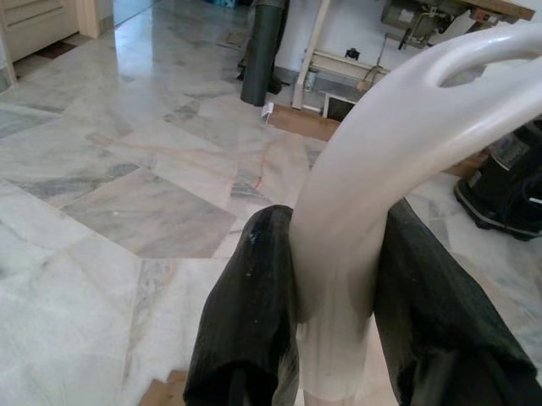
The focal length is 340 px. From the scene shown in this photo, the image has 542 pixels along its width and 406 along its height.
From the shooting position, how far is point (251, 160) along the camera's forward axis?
1.34m

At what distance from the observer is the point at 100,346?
2.349 feet

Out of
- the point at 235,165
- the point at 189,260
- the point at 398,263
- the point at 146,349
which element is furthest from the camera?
the point at 235,165

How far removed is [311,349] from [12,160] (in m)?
1.25

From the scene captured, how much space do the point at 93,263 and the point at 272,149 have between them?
816 mm

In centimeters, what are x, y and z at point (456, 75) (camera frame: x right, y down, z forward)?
(3.6, -2.4, 6.6)

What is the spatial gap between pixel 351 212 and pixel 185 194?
1086mm

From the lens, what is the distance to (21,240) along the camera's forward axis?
852 mm

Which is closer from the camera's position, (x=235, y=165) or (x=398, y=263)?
(x=398, y=263)

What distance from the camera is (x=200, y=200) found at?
110.2 centimetres

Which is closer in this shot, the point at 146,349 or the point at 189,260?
the point at 146,349

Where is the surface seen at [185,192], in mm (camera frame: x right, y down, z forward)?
(-280, -20, 1114)

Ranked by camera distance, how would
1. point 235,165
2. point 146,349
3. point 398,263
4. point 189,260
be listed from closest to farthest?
point 398,263 < point 146,349 < point 189,260 < point 235,165

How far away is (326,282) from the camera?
0.07m

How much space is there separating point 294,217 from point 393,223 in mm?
20

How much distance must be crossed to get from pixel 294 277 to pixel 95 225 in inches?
39.02

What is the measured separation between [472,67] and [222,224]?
1.00 m

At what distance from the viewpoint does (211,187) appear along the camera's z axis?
1.16 meters

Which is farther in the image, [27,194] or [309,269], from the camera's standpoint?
[27,194]

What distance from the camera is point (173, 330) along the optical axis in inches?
30.57

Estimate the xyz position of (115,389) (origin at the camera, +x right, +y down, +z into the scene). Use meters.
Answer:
(-0.302, 0.371, 0.663)

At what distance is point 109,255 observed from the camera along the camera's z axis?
878 mm

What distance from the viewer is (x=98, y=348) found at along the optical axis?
711 mm
